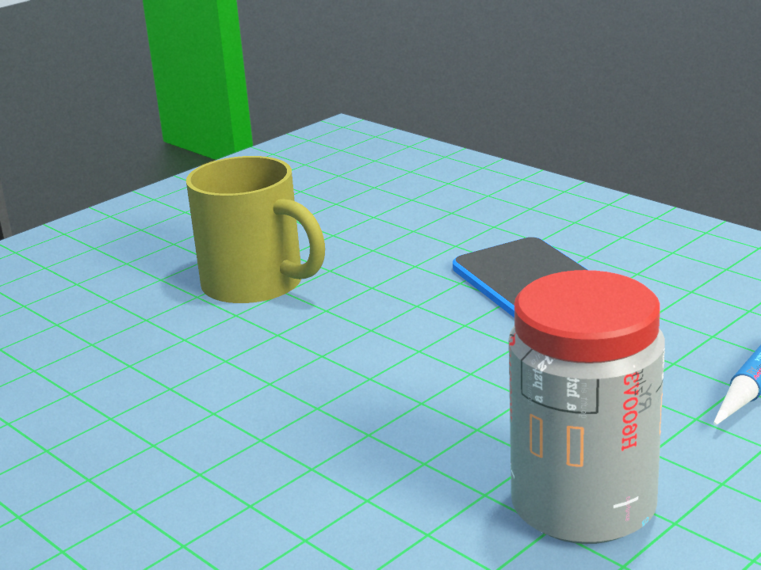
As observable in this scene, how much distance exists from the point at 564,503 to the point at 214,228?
332 millimetres

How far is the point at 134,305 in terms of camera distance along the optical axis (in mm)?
831

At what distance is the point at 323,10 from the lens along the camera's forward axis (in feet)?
16.856

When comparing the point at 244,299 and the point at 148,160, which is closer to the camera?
the point at 244,299

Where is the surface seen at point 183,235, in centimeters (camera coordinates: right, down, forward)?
(-14.7, -3.7, 93.0)

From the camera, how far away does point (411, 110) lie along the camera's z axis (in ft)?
12.951

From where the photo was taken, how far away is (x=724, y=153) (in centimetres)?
345.7

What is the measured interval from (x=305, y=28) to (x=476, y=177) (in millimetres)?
4028

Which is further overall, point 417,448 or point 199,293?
point 199,293

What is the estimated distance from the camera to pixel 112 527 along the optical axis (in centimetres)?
61.7

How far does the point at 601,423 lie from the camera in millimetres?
546

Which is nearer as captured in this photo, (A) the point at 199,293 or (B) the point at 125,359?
(B) the point at 125,359

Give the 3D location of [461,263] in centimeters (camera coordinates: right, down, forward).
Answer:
(5.5, -1.5, 84.0)

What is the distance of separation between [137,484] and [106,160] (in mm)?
3175

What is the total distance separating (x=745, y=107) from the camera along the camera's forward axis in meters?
3.785

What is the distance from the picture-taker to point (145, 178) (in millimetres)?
3558

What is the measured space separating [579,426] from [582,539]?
62 mm
